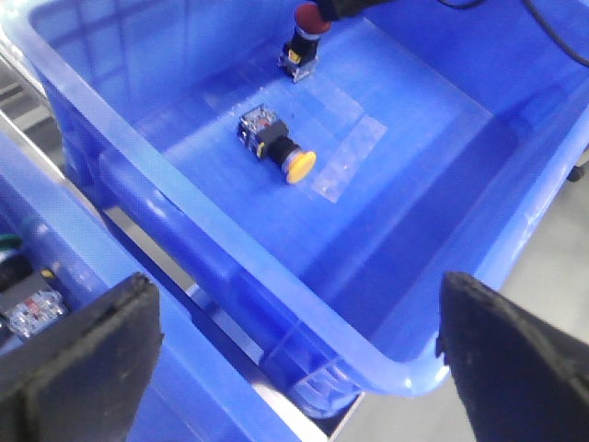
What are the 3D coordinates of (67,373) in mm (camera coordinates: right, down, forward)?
(-37, 28, 75)

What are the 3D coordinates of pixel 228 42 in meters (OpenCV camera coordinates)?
(-0.071, -0.171, 0.487)

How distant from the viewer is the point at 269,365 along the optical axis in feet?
1.109

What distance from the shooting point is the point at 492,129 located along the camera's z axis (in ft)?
1.833

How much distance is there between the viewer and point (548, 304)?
137.5 centimetres

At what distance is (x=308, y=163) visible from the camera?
0.457 m

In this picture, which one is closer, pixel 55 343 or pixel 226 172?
pixel 55 343

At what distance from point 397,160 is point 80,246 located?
0.365 metres

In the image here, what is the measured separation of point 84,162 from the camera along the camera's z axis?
0.357m

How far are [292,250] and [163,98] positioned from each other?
0.659 ft

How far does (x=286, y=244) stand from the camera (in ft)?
1.396

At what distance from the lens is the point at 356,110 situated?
53.1cm

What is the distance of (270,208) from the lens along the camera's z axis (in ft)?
1.449

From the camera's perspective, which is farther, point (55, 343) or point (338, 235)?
point (338, 235)

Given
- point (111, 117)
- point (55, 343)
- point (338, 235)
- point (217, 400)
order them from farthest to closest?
point (338, 235)
point (111, 117)
point (217, 400)
point (55, 343)

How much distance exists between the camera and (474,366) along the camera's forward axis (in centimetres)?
9.9

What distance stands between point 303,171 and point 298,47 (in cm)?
14.0

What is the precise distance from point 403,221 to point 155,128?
26.9 centimetres

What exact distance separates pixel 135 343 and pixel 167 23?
0.351 metres

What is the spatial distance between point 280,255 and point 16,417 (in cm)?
35.9

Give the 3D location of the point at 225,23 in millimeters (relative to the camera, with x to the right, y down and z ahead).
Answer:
(-71, -180, 460)

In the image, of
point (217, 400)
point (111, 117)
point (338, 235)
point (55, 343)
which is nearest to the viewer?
point (55, 343)

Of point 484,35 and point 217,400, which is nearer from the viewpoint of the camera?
point 217,400
